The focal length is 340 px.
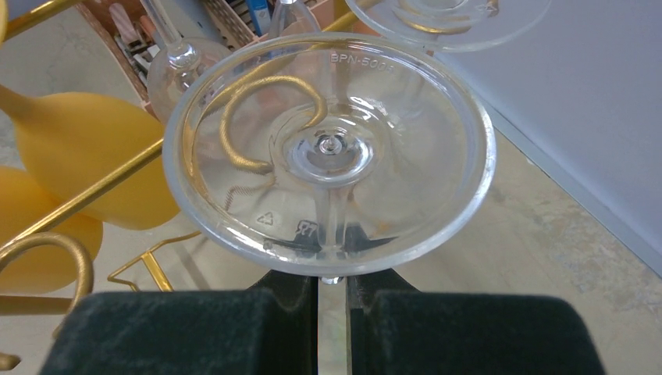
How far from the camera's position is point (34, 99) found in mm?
162

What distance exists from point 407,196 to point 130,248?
444mm

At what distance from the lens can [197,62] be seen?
0.20 m

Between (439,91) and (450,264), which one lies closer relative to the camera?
(439,91)

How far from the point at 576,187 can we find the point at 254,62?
468 mm

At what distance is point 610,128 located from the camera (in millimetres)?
366

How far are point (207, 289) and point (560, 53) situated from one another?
0.48 m

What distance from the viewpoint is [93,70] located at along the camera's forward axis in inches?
21.12

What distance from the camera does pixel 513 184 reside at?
44.1 cm

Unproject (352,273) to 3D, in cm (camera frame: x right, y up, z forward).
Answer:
(0.4, -2.0, 8.5)

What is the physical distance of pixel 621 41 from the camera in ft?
1.00

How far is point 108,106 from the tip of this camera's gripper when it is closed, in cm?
15.3

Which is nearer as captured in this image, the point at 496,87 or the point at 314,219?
the point at 314,219

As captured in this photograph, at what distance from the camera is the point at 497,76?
455 millimetres

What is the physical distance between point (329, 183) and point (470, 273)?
0.35 meters

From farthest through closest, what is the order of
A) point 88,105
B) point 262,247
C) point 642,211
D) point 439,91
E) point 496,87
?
point 496,87 > point 642,211 > point 88,105 > point 439,91 > point 262,247

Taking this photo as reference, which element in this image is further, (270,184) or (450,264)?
(450,264)

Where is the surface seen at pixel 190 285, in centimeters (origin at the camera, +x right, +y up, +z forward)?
(-18.0, -11.3, 41.4)

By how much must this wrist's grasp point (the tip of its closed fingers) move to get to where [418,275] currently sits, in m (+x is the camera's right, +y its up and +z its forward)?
(0.099, -0.083, 0.257)

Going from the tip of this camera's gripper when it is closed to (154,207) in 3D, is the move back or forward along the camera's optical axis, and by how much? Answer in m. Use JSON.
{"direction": "forward", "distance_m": 0.076}

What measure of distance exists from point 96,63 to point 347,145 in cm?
61.4

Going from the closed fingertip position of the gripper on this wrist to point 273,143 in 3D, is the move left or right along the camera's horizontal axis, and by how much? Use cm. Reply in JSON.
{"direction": "left", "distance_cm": 1.9}

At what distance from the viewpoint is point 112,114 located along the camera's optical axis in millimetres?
194

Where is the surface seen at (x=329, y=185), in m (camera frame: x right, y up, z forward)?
(-0.002, 0.002, 0.104)

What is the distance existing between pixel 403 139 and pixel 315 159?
2.9 centimetres

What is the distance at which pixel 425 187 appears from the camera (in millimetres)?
103

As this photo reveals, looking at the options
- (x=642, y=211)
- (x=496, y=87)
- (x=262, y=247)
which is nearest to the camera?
(x=262, y=247)
